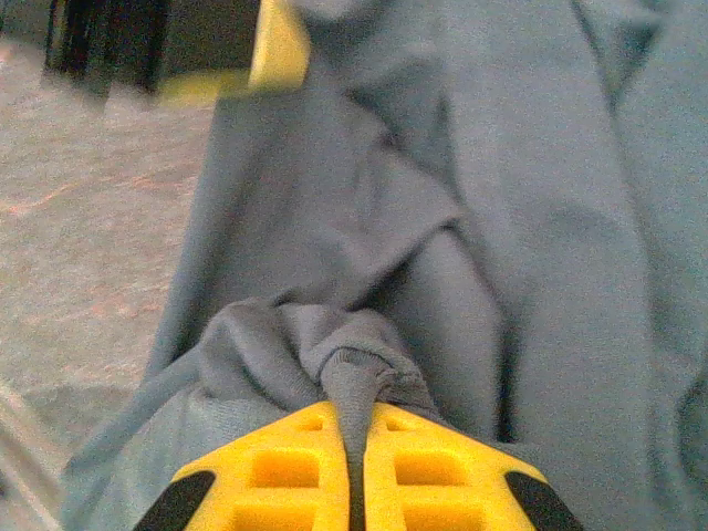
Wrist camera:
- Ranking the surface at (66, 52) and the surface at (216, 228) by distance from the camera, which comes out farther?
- The more distant is the surface at (216, 228).
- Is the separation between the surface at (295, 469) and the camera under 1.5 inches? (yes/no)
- No
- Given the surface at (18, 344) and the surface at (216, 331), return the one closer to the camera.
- That would be the surface at (216, 331).
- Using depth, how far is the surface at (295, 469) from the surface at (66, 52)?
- That's roughly 6.0 inches.
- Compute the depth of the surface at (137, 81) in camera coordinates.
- Depth: 6.0 inches.
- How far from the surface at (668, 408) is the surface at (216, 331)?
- approx 6.3 inches
